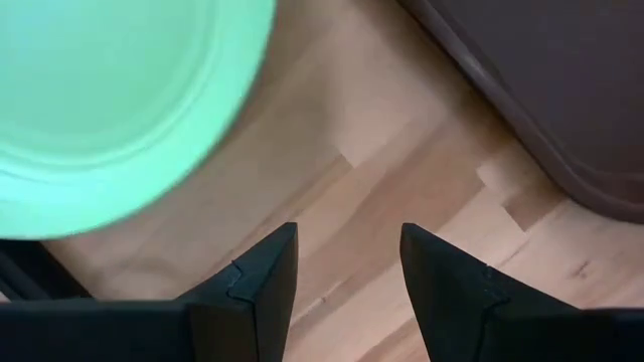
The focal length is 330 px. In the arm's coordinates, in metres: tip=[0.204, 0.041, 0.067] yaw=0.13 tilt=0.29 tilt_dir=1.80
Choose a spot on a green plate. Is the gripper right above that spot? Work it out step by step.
Green plate: at (128, 71)
Where the gripper would land: (346, 209)
Gap right in the image ≈ -0.120 m
Gap up in the image ≈ 0.076 m
Image right, in the arm's axes = (cos(yaw), sin(yaw)) = (cos(0.13), sin(0.13)) = (0.992, 0.130)
Image up, in the arm's axes = (-sin(yaw), cos(yaw)) = (-0.130, 0.992)
Move = gap right × image right + gap up × image up = -0.120 × (0.992, 0.130) + 0.076 × (-0.130, 0.992) = (-0.129, 0.060) m
New position = tip + move = (0.204, 0.041) + (-0.129, 0.060) = (0.075, 0.101) m
Distance to move = √((-0.129)² + 0.060²) = 0.142 m
Lined up (within 0.02 m)? 0.142 ≥ 0.02, so no
